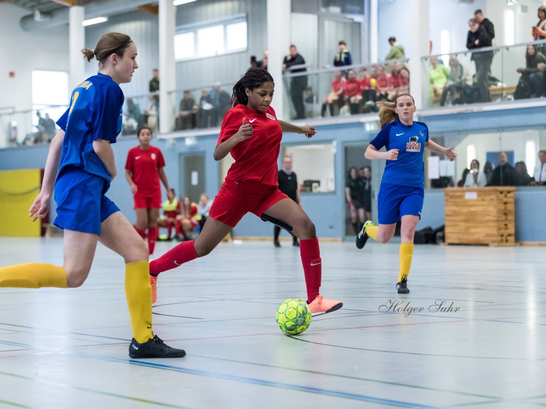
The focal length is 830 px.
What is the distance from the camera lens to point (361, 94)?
77.1ft

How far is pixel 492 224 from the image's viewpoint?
20647 millimetres

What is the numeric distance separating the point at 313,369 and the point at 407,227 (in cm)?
447

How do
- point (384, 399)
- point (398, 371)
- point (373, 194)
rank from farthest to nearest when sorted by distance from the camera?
point (373, 194) → point (398, 371) → point (384, 399)

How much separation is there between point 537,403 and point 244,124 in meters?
2.94

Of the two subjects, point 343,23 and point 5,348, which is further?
point 343,23

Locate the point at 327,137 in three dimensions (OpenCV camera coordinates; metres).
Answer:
(1.64, -2.01, 24.89)

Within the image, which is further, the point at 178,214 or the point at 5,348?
the point at 178,214

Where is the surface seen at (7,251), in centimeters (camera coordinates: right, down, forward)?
(-606, 108, 1883)

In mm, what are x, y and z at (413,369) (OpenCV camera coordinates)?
(692, 812, 4081)

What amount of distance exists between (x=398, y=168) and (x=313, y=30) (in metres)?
21.7

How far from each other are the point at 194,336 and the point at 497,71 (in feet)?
55.4

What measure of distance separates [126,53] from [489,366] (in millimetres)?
2561

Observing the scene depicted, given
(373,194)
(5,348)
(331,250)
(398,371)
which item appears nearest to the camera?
(398,371)

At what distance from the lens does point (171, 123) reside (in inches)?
1134

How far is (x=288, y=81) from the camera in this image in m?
25.1

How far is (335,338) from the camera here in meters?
5.16

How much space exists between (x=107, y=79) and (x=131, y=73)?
25 centimetres

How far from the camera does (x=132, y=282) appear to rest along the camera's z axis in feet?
14.8

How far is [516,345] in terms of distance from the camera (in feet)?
15.8

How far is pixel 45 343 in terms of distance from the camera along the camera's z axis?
5.03 m

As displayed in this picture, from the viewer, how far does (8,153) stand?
117ft

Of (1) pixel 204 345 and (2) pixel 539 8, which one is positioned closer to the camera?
(1) pixel 204 345
